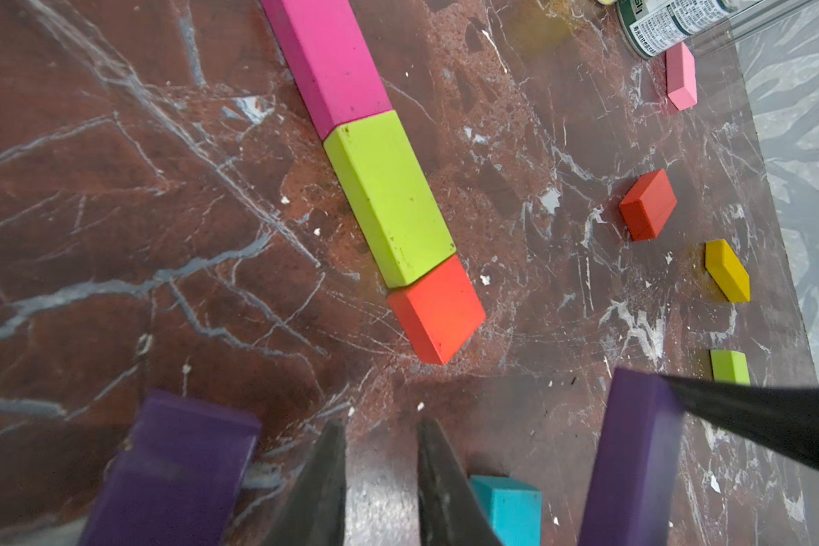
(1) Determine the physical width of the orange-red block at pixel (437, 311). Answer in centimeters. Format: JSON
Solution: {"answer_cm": 3.3}
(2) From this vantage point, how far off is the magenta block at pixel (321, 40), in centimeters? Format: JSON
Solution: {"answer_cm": 12.2}
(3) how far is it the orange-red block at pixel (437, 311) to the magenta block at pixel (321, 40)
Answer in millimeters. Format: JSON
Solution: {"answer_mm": 103}
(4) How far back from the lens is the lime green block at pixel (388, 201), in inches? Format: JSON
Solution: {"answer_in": 4.9}
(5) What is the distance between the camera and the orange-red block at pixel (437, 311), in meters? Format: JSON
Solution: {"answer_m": 0.128}
